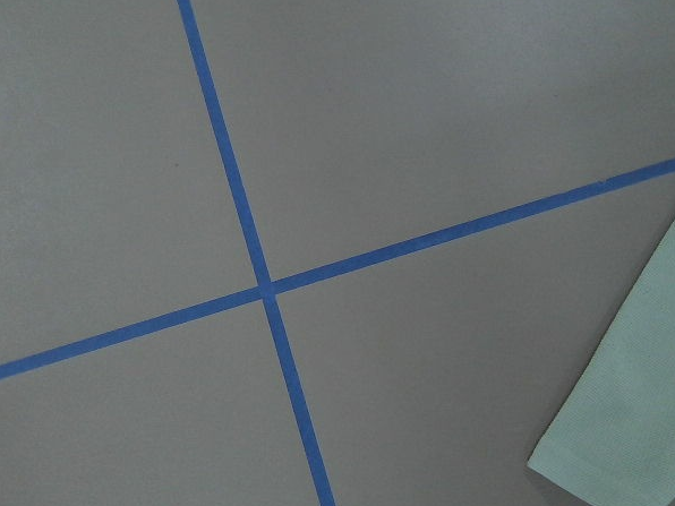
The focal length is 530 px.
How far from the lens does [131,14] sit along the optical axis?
0.427 metres

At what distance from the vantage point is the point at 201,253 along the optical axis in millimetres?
392

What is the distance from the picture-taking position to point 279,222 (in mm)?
396

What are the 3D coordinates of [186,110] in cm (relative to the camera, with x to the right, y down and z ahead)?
(-11.7, -11.1, 41.2)

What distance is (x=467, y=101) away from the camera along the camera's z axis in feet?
1.348

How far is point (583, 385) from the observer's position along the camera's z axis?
1.215 feet

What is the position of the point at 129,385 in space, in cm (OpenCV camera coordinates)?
(-14.9, 9.5, 37.7)

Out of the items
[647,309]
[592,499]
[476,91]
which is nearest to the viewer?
[592,499]

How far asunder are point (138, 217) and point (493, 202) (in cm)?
26.7

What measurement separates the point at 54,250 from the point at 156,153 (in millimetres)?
104

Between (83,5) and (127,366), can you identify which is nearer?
(127,366)

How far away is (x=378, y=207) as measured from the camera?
39.7 centimetres

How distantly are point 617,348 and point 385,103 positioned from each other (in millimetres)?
249

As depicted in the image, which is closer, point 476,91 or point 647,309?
point 647,309

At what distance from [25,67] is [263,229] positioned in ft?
0.763

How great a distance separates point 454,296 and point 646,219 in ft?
0.514

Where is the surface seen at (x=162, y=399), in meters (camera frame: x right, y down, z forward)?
(-0.124, 0.104, 0.375)

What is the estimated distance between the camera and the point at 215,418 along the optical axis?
37.2 centimetres

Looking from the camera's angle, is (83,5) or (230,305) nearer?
(230,305)

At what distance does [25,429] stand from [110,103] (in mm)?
249

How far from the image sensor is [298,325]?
0.382m

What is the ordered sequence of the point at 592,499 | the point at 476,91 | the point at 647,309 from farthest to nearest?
1. the point at 476,91
2. the point at 647,309
3. the point at 592,499

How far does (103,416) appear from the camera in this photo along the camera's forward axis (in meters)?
0.373
